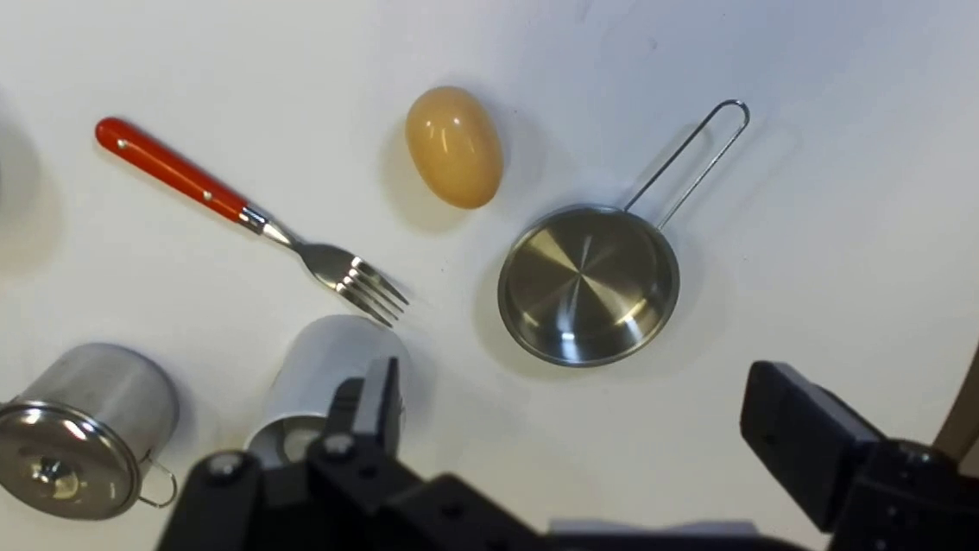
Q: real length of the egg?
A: 62 millimeters
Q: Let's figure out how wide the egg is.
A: 44 millimeters
